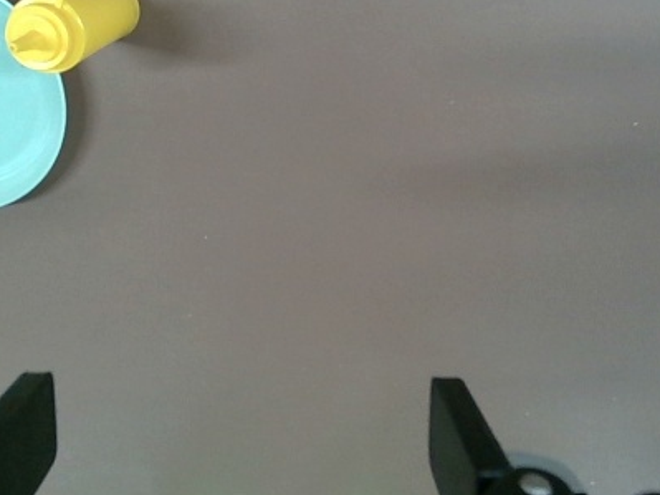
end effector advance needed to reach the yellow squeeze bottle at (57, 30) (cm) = 21.5
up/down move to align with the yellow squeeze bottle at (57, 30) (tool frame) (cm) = up 10.9
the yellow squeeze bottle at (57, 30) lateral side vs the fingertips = left
